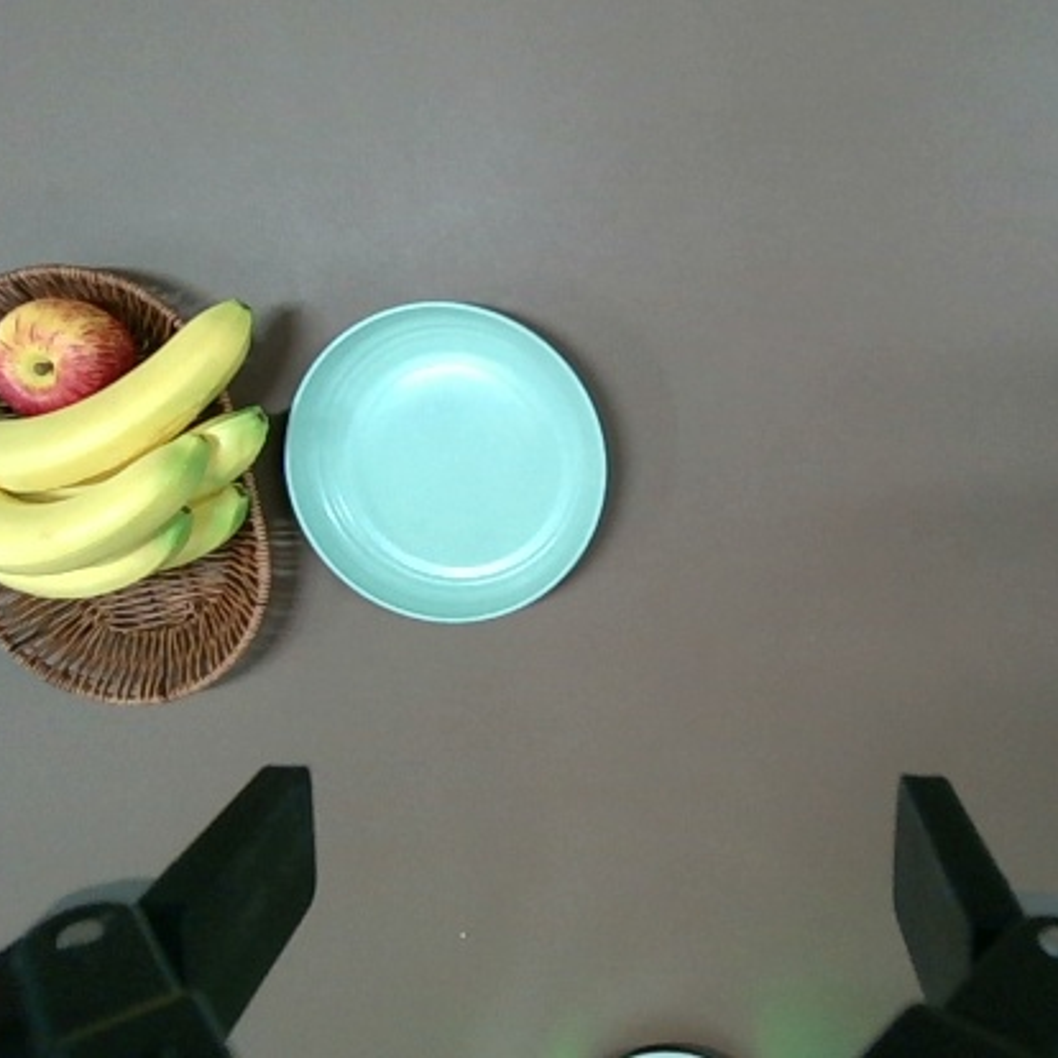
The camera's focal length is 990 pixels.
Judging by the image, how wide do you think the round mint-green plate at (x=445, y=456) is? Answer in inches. I'd say 7.8 in.
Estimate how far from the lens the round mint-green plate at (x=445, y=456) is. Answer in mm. Roughly 622 mm.
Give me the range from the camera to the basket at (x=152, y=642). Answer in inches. That's 25.4 in.
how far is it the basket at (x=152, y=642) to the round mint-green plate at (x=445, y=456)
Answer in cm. Just about 23.4 cm.
